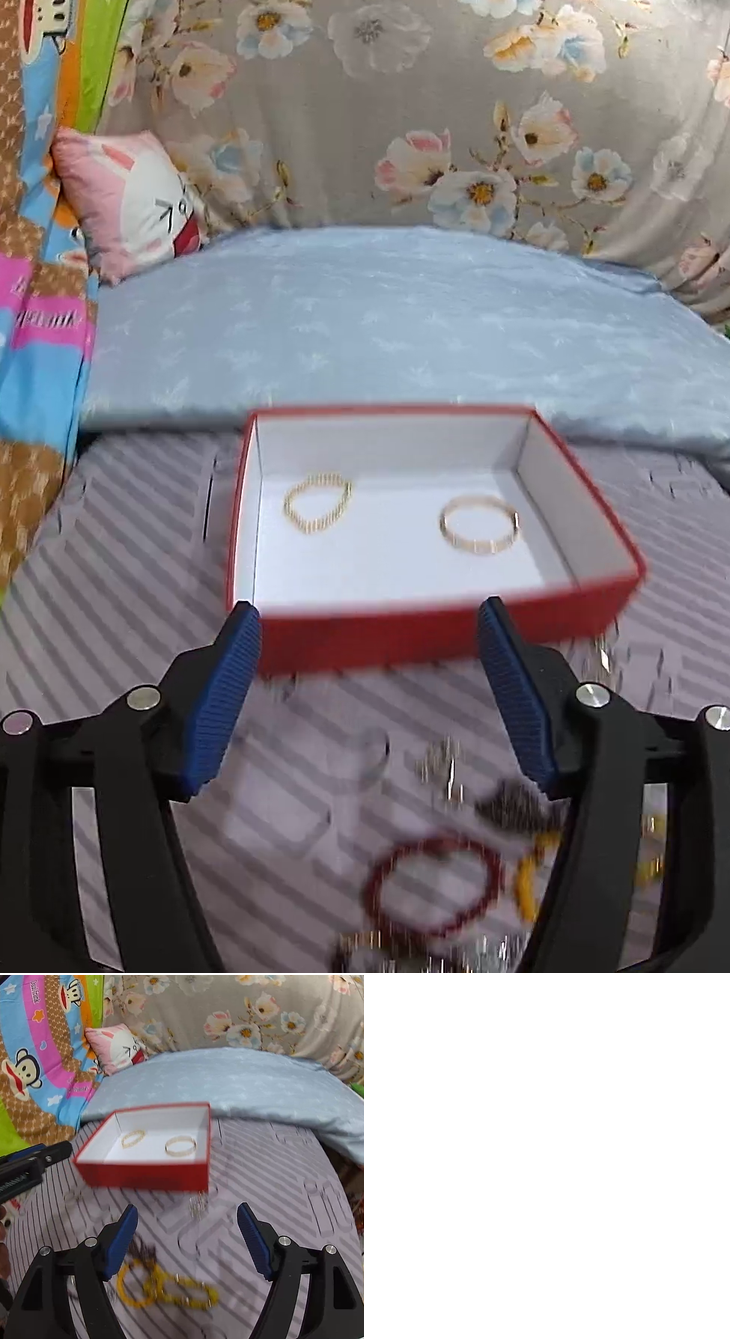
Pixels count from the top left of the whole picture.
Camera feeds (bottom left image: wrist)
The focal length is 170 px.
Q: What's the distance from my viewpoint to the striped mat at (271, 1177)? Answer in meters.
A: 0.260 m
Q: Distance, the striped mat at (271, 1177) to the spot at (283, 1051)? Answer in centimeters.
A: 105.0 cm
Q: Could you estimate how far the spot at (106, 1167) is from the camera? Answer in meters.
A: 0.246 m
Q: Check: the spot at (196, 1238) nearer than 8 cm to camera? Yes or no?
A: No
